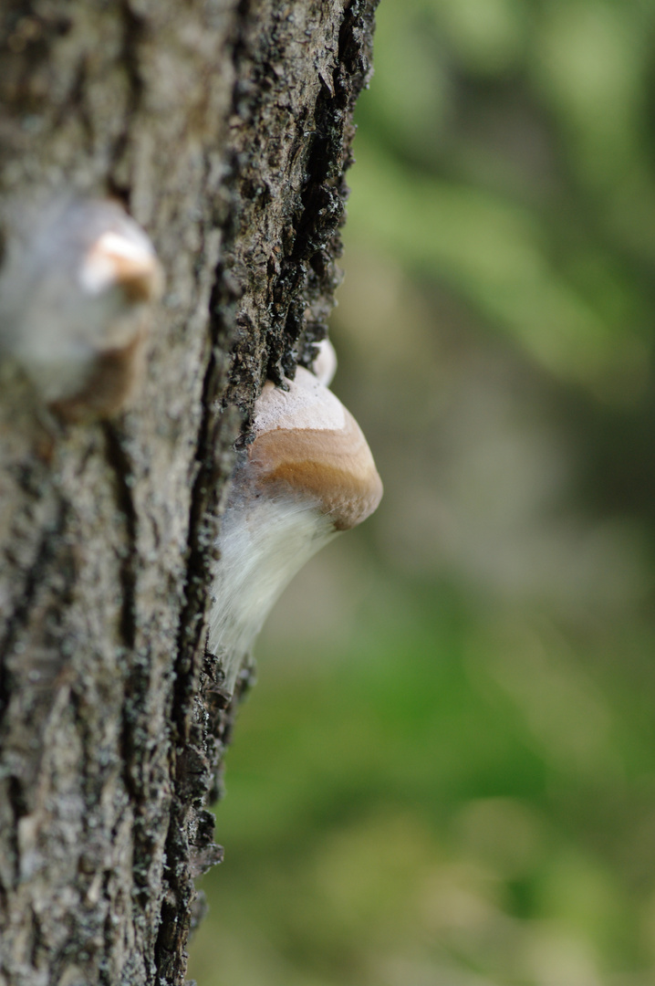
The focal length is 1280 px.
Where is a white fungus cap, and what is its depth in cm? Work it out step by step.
Pixel: (313, 452)
Edges: (264, 384), (365, 519)
Span in the image = √((365 − 264)² + (519 − 384)²) = 169 px
Actual span ≈ 2.6 cm
Depth = focal length × actual span ÷ span in the image = 1280 × 2.6 ÷ 169 = 19.7 cm
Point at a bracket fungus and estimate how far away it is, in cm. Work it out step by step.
Pixel: (285, 505)
Edges: (225, 682), (335, 360)
Span in the image = √((335 − 225)² + (682 − 360)²) = 340 px
Actual span ≈ 5.3 cm
Depth = focal length × actual span ÷ span in the image = 1280 × 5.3 ÷ 340 = 20.0 cm
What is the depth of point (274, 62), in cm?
17.3
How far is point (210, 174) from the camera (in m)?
0.159
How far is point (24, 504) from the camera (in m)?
0.154
